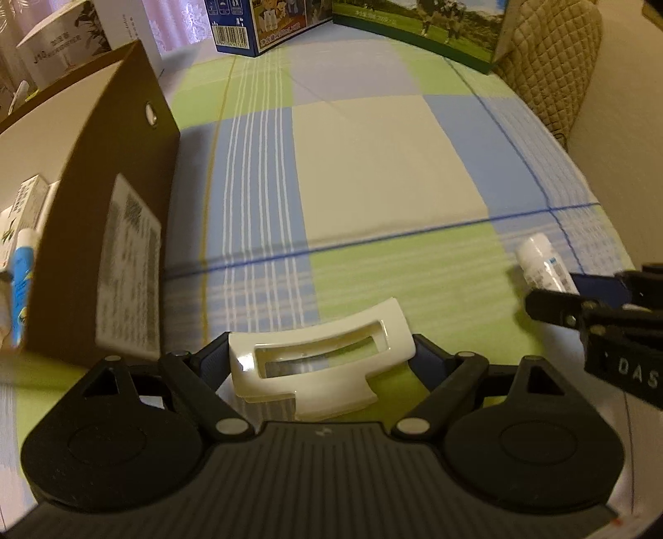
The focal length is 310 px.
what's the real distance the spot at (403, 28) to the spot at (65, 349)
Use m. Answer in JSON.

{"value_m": 0.513}

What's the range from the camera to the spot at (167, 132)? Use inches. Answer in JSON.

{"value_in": 9.3}

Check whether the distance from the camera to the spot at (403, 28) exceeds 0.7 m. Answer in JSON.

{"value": false}

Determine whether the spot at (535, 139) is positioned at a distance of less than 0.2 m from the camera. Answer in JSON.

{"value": false}

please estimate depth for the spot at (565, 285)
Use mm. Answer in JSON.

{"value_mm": 138}

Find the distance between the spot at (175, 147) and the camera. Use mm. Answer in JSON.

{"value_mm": 257}

